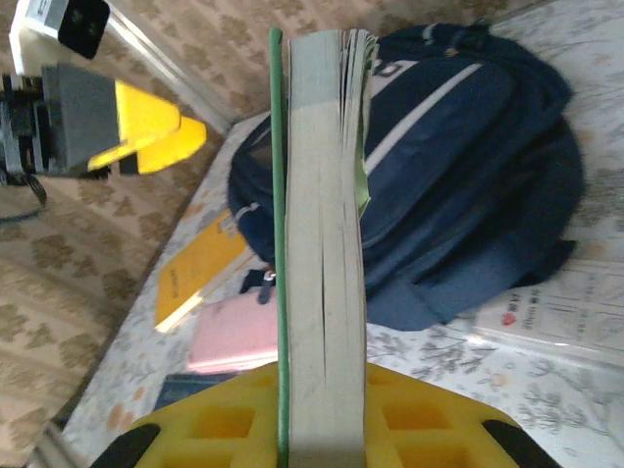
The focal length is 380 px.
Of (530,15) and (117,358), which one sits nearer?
(530,15)

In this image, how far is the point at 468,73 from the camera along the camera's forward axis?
36.4 cm

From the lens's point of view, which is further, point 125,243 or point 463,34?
point 125,243

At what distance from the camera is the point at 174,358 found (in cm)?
55.5

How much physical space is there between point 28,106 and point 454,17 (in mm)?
566

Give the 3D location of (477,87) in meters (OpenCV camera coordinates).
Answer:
(0.152, -0.134, 0.348)

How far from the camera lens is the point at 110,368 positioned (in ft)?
2.163

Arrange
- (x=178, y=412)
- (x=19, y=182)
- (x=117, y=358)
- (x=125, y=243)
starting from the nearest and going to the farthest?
(x=178, y=412) → (x=19, y=182) → (x=117, y=358) → (x=125, y=243)

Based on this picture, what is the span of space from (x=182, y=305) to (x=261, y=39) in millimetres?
512

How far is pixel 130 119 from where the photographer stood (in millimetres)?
223

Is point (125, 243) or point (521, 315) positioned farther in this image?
point (125, 243)

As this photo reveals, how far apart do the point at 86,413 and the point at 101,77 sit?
2.020ft

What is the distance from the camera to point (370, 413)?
66 mm

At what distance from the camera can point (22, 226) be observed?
26.55 inches

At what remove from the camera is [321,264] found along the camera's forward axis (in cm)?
6.3

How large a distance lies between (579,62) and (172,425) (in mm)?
493

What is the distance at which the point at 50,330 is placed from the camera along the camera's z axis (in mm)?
701

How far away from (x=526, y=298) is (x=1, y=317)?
78.7 centimetres

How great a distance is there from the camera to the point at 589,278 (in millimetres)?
280

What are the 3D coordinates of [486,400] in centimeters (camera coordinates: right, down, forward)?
(12.9, 12.3, 28.0)

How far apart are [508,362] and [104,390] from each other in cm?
62.4

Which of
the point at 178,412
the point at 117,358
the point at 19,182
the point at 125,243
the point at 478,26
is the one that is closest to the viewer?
the point at 178,412

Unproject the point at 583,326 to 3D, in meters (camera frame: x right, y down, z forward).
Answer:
(0.188, 0.064, 0.262)
